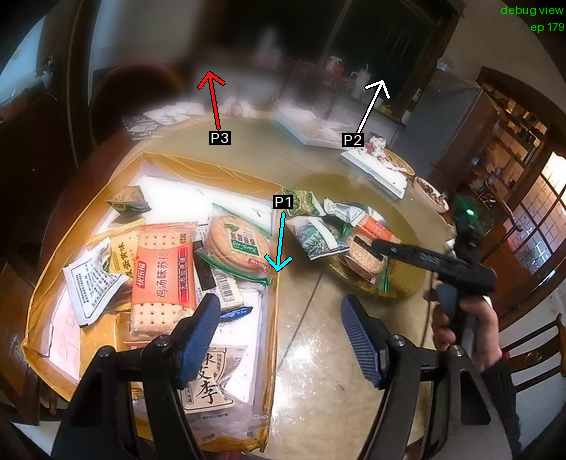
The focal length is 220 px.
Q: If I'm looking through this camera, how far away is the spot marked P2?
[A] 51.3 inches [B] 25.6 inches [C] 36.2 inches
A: [A]
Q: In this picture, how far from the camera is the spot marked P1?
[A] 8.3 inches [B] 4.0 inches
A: [A]
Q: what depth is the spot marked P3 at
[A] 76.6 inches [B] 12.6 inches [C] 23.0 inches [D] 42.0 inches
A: [D]
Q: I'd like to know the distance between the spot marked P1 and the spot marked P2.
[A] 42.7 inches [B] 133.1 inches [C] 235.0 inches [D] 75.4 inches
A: [D]
